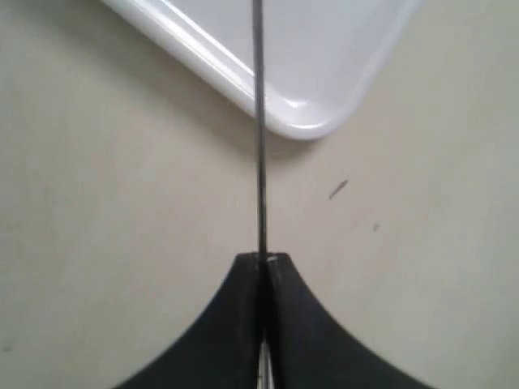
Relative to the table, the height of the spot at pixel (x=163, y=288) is zero centimetres.
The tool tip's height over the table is six centimetres.
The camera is sixteen centimetres above the table.
